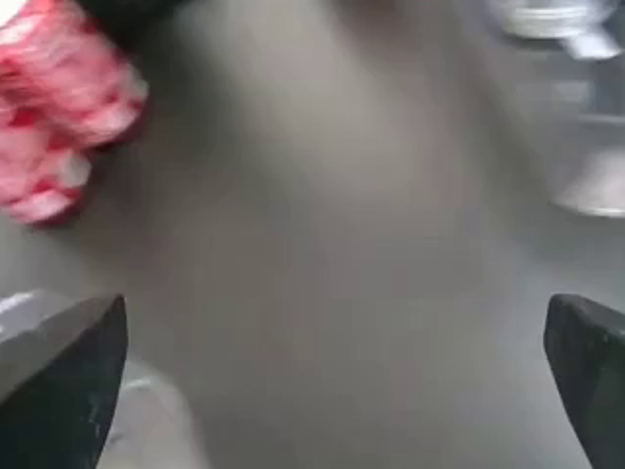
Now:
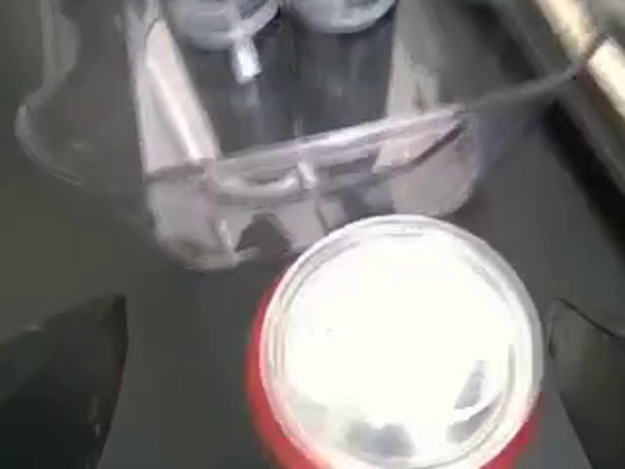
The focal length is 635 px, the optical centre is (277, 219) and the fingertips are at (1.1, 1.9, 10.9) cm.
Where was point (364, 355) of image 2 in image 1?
out of view
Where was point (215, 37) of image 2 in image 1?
[557, 29]
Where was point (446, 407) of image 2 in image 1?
out of view
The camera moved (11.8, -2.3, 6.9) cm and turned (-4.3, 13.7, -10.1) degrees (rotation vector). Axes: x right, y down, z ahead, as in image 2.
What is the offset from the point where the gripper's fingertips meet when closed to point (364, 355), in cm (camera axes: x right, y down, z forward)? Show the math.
In image 1: out of view, so can't triangulate
Estimated depth: about 12.3 cm
Right of the camera = (x - centre x) * depth / focal length = (364 - 277) * 12.3 / 635 = 1.7 cm
Down from the camera = (y - centre y) * depth / focal length = (355 - 219) * 12.3 / 635 = 2.6 cm
From the fingertips = (right, down, depth) - fingertips = (1.7, 2.6, 12.3) - (1.1, 1.9, 10.9) = (0.6, 0.7, 1.4) cm
Would the fingertips close on that exact spot? maybe
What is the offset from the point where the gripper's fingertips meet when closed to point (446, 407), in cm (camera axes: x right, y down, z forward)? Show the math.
In image 1: out of view, so can't triangulate
Estimated depth: about 11.7 cm
Right of the camera = (x - centre x) * depth / focal length = (446 - 277) * 11.7 / 635 = 3.1 cm
Down from the camera = (y - centre y) * depth / focal length = (407 - 219) * 11.7 / 635 = 3.5 cm
From the fingertips = (right, down, depth) - fingertips = (3.1, 3.5, 11.7) - (1.1, 1.9, 10.9) = (2.0, 1.6, 0.8) cm
Would the fingertips close on that exact spot? no
